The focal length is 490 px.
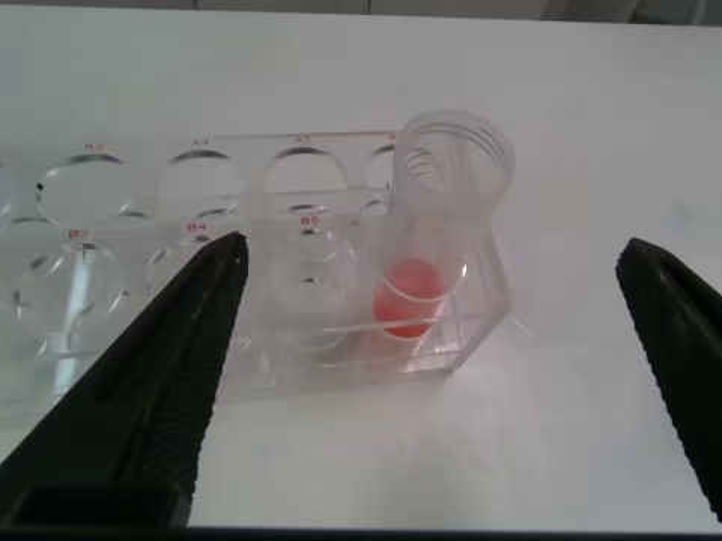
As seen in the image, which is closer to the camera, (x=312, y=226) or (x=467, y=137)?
(x=467, y=137)

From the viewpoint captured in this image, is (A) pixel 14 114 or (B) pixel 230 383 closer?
(B) pixel 230 383

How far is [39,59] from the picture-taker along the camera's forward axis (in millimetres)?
281

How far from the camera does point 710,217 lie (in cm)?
27.0

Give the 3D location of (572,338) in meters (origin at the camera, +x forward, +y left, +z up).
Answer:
(0.227, -0.101, -0.033)

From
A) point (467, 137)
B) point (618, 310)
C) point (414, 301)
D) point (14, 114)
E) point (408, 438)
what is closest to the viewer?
point (467, 137)

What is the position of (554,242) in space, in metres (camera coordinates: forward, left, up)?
(0.252, -0.102, 0.015)

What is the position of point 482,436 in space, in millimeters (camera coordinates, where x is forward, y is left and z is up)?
(203, -51, -70)

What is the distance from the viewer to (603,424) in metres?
0.209

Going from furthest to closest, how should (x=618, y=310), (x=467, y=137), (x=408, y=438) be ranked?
(x=618, y=310), (x=408, y=438), (x=467, y=137)

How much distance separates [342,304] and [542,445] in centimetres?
11.0

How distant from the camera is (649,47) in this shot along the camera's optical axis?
33.6cm

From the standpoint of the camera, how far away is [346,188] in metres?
0.174

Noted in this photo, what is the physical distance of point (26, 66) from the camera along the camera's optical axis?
0.277 metres

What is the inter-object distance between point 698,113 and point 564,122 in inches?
3.97

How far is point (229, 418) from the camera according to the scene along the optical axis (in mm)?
198

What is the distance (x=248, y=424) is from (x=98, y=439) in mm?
135

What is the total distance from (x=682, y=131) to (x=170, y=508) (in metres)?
0.353

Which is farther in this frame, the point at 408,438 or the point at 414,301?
the point at 408,438

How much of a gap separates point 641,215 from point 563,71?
11.6cm

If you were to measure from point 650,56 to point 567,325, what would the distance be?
9.13 inches

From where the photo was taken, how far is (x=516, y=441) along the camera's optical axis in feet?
0.667

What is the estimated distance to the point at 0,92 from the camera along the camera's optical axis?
0.878ft
